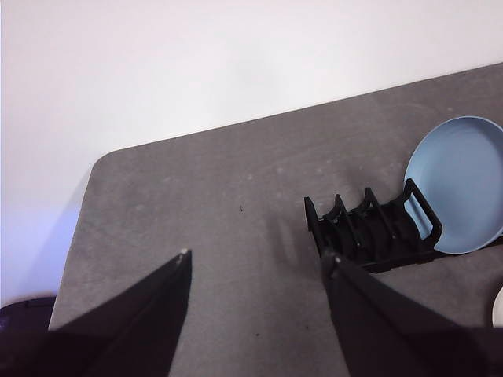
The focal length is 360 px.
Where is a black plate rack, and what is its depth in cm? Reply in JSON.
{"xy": [378, 236], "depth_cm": 57.5}
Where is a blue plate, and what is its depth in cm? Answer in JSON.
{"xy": [454, 166], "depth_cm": 54.9}
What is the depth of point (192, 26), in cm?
71.8
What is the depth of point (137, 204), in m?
0.752
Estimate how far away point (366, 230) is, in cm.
58.7
